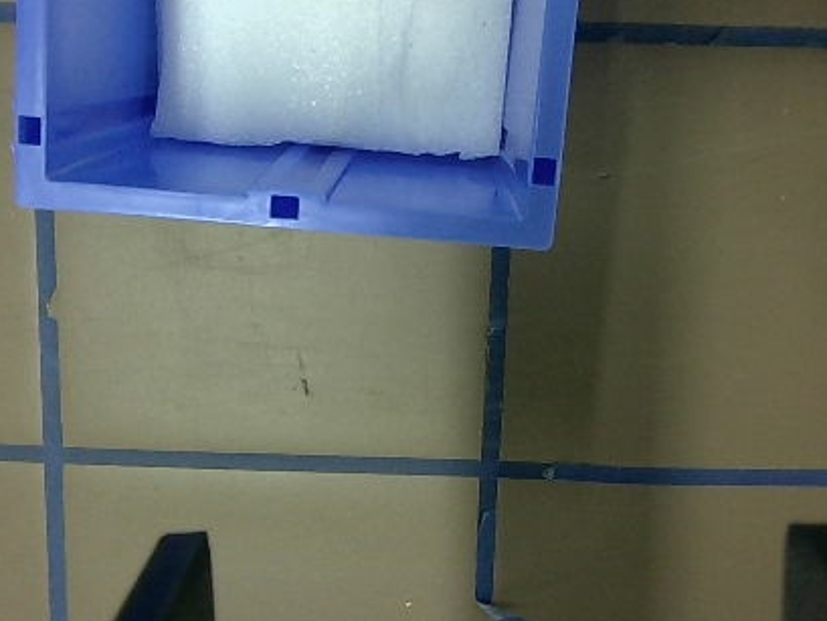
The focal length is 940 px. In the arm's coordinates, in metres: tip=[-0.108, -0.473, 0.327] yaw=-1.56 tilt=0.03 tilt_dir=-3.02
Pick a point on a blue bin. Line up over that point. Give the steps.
Blue bin: pixel (85, 150)
Spot straight below the gripper: (444, 233)
Offset right in the image ≈ -0.147 m
Offset up in the image ≈ 0.056 m
Image right, in the arm's axes = (cos(yaw), sin(yaw)) = (cos(-1.56), sin(-1.56)) = (0.011, -1.000)
Image up, in the arm's axes = (-sin(yaw), cos(yaw)) = (1.000, 0.011)
Move = offset right · image right + offset up · image up = -0.147 · (0.011, -1.000) + 0.056 · (1.000, 0.011) = (0.054, 0.148) m
Goal = tip + move = (-0.108, -0.473) + (0.054, 0.148) = (-0.054, -0.325) m
Length of the move = √(0.054² + 0.148²) = 0.158 m
Lined up before the move (within 0.02 m)? 0.158 ≥ 0.02, so no
